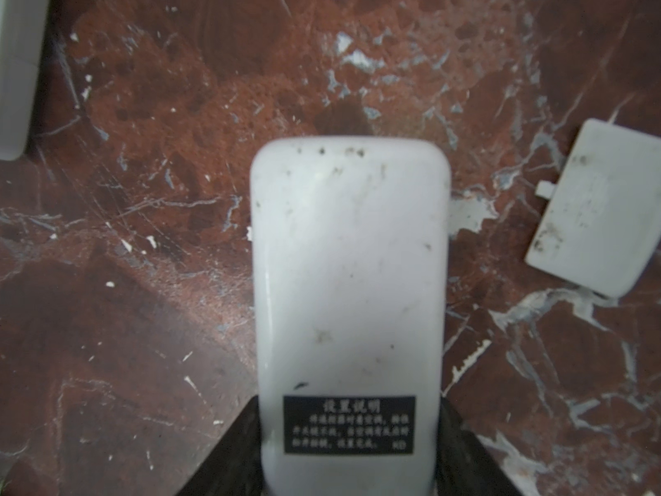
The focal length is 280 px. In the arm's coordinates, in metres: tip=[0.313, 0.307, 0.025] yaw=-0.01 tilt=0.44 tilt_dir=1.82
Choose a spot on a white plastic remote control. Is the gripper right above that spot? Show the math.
White plastic remote control: pixel (15, 45)
Spot straight below the gripper: (341, 410)
Offset right in the picture ≈ -0.115 m
Offset up in the picture ≈ 0.118 m
Picture right, in the arm's axes = (cos(yaw), sin(yaw)) = (cos(-0.01), sin(-0.01)) = (1.000, -0.010)
Picture up, in the arm's axes = (-sin(yaw), cos(yaw)) = (0.010, 1.000)
Move = offset right × picture right + offset up × picture up = -0.115 × (1.000, -0.010) + 0.118 × (0.010, 1.000) = (-0.114, 0.119) m
Goal = tip + move = (0.313, 0.307) + (-0.114, 0.119) = (0.199, 0.426) m
Distance to move = √((-0.114)² + 0.119²) = 0.165 m
Lined up (within 0.02 m)? 0.165 ≥ 0.02, so no
